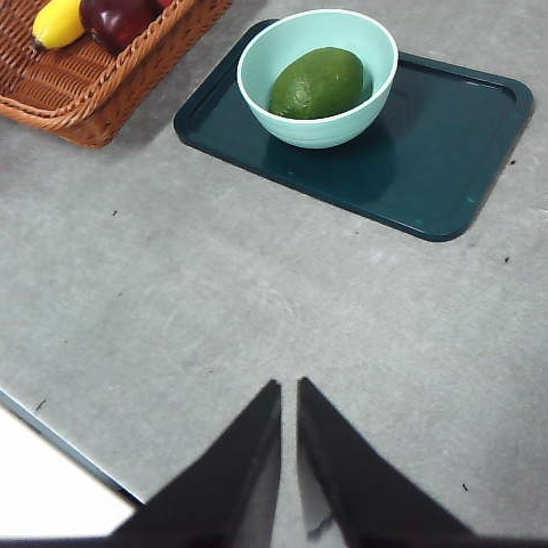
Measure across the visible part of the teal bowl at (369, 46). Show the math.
Actual size: about 12.0 cm
Opposite edges: (257, 118), (387, 31)
Size in pixels = sqrt((387 - 257)^2 + (118 - 31)^2) = 156 px
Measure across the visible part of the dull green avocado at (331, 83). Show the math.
Actual size: about 6.8 cm
Opposite edges: (274, 83), (363, 83)
Size in pixels = 363 - 274 = 89 px
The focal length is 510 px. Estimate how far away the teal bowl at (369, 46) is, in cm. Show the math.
Distance = focal length * actual size / size in pixels = 510 * 12.0 / 156 = 39.2 cm
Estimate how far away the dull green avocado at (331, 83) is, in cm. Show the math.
Distance = focal length * actual size / size in pixels = 510 * 6.8 / 89 = 39.0 cm
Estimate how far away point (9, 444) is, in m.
0.34
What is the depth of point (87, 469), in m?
0.33
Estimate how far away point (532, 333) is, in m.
0.33
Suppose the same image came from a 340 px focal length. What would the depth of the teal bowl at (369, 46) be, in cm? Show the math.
Distance = focal length * actual size / size in pixels = 340 * 12.0 / 156 = 26.2 cm
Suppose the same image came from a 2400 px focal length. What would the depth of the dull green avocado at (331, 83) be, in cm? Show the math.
Distance = focal length * actual size / size in pixels = 2400 * 6.8 / 89 = 183.4 cm
